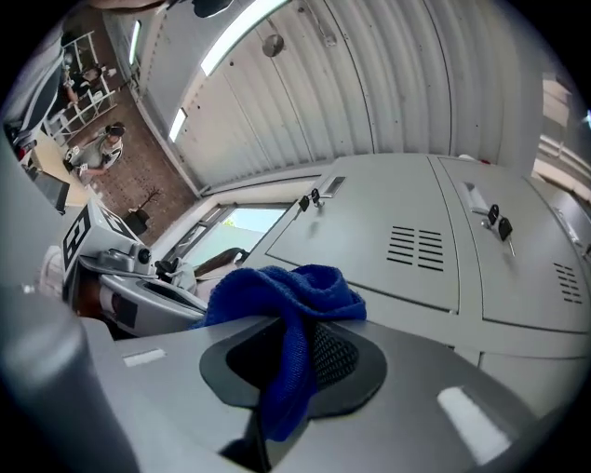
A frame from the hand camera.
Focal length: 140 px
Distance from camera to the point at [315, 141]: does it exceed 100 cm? yes
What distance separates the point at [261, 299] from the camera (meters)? ~0.094 m
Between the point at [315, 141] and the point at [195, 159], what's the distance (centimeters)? ~322.9 cm
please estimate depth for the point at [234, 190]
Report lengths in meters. ~2.604 m
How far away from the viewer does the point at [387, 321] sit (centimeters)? ~10.2 cm
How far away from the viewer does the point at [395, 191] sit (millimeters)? ~222 mm
